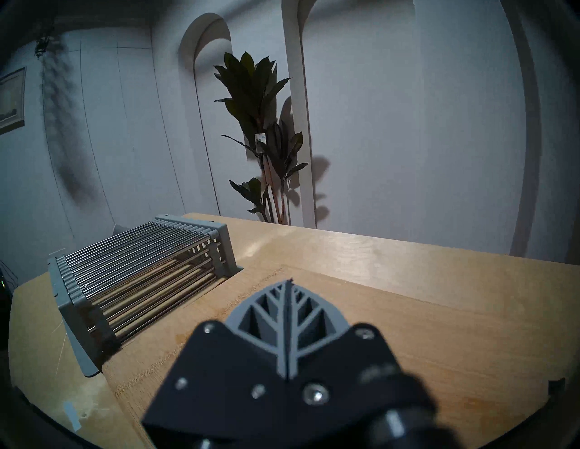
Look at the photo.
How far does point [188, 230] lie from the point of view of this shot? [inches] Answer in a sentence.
The range from the camera to point [188, 230] is 13.6 in.
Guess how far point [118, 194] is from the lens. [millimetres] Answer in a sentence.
In this image, the depth of point [118, 194] is roughly 2005 mm.
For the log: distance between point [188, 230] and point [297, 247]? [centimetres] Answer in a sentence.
The estimated distance from point [297, 247] to point [188, 230] is 19.9 cm.
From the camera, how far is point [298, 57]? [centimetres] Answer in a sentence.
The camera is separated from point [298, 57] by 139.8 cm.
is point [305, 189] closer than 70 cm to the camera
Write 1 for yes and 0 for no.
0
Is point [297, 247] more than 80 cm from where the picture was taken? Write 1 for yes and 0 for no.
0
